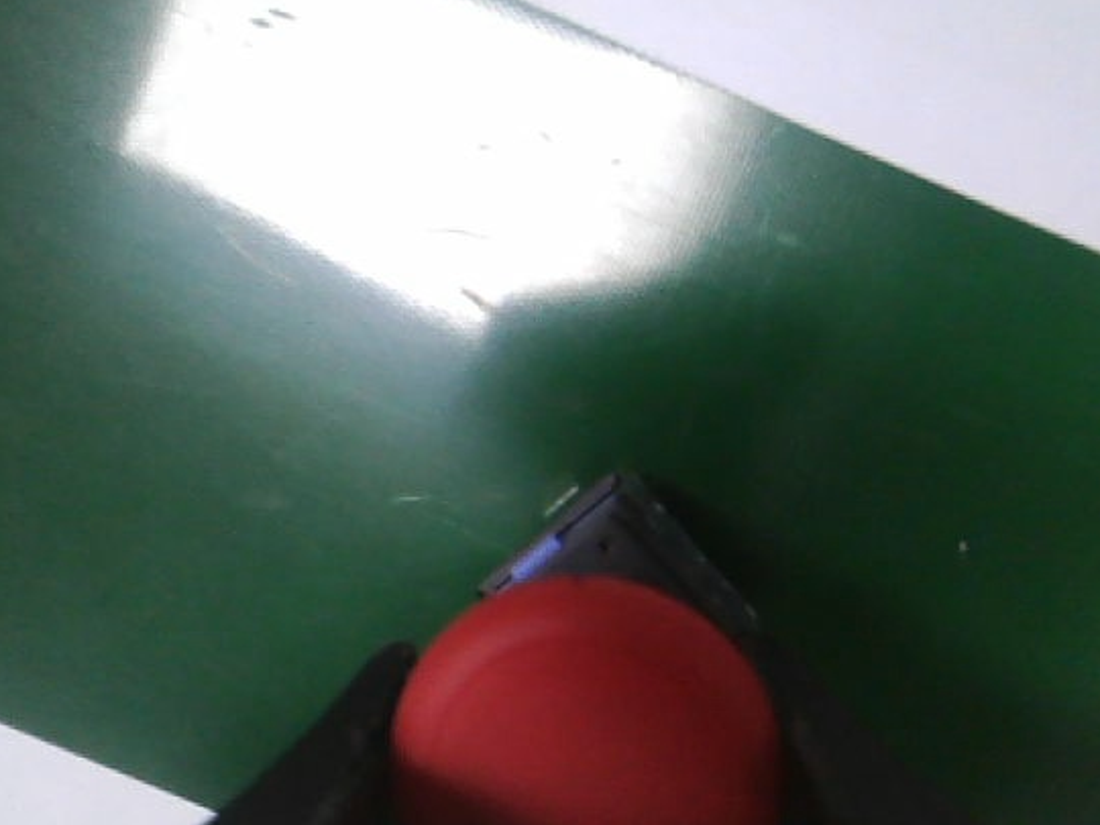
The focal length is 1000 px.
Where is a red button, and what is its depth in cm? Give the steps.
Position in the image: (583, 764)
Edges: (396, 765), (781, 765)
Apparent size = 781 - 396 = 385 px
True size ≈ 3.5 cm
Depth = focal length · true size / apparent size = 1000 · 3.5 / 385 = 9.1 cm
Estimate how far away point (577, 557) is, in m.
0.15
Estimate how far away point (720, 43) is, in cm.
23.2
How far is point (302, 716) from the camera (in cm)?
17.6
